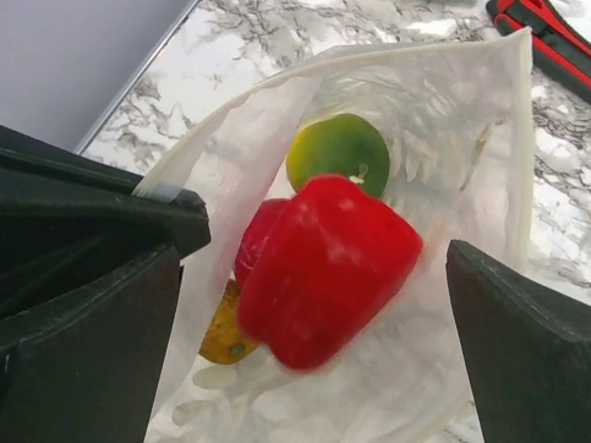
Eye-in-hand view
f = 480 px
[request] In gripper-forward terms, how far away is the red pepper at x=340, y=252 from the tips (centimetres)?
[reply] Approximately 6.3 centimetres.
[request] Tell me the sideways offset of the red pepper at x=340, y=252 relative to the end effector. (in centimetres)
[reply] 1.2 centimetres right.
